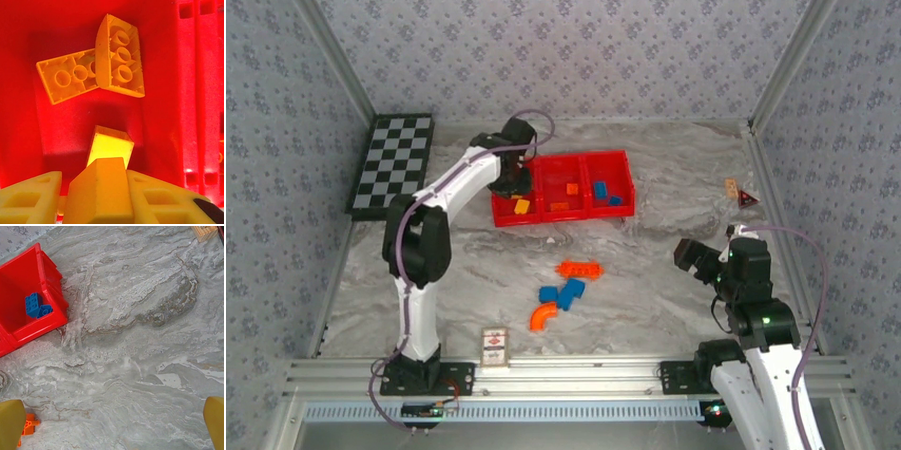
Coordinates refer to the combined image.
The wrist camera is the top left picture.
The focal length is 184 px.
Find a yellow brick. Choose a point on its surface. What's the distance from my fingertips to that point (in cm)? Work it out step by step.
Where the fingertips would meet: pixel (91, 181), depth ≈ 9.3 cm
Yellow brick: pixel (110, 145), depth ≈ 14.5 cm
Ahead = object depth - fingertip depth = 14.5 - 9.3 = 5.2 cm
Right of the fingertips ≈ 1.6 cm
Down from the fingertips ≈ -0.8 cm
Total distance = √(ahead² + right² + down²) = √(5.2² + 1.6² + (-0.8)²) = 5.5 cm
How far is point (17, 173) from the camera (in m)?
0.124
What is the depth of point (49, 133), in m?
0.175
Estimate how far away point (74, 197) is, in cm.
8.3
